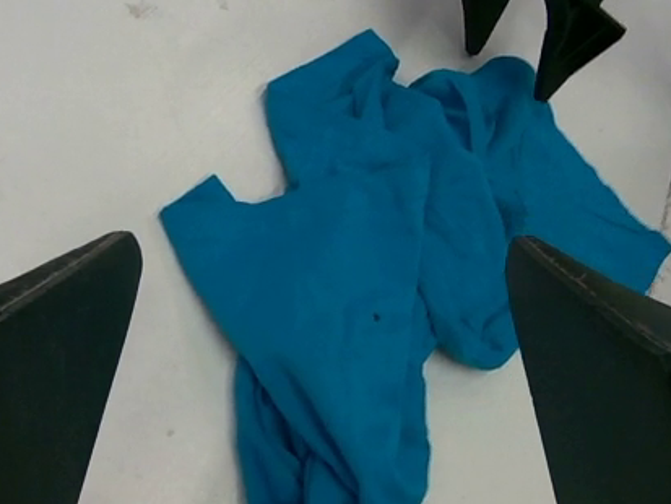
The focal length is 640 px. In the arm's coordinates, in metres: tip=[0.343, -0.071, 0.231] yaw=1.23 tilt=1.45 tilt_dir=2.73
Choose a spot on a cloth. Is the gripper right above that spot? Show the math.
Cloth: at (337, 280)
Spot straight below the gripper: (132, 408)
Gap right in the picture ≈ 0.100 m
Gap up in the picture ≈ 0.078 m
Picture right, in the arm's axes = (cos(yaw), sin(yaw)) = (cos(1.23), sin(1.23)) = (0.334, 0.942)
Picture up, in the arm's axes = (-sin(yaw), cos(yaw)) = (-0.942, 0.334)
Move = gap right · picture right + gap up · picture up = 0.100 · (0.334, 0.942) + 0.078 · (-0.942, 0.334) = (-0.040, 0.120) m
Target = tip + move = (0.343, -0.071) + (-0.040, 0.120) = (0.303, 0.049) m
Length of the move = √((-0.040)² + 0.120²) = 0.126 m
Lined up (within 0.02 m)? 0.126 ≥ 0.02, so no
